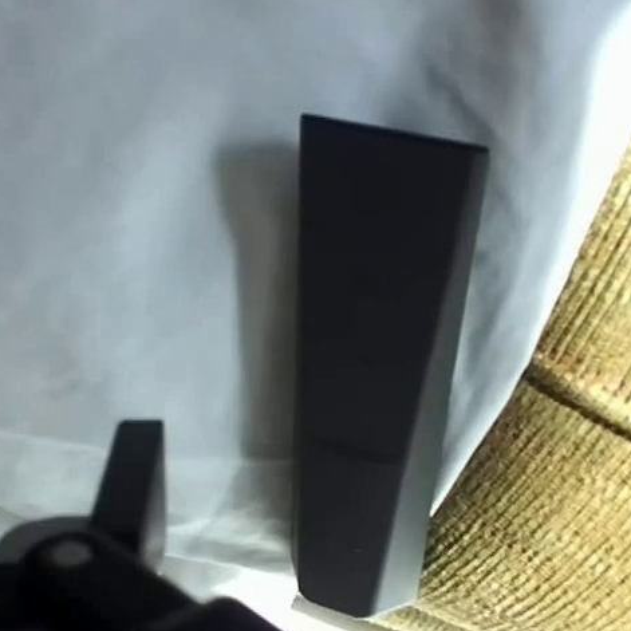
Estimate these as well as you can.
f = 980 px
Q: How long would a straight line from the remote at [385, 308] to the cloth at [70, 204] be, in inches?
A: 3.5in.
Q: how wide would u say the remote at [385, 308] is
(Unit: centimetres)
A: 4.3cm.
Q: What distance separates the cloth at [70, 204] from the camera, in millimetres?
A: 263mm.
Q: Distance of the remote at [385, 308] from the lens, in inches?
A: 10.0in.
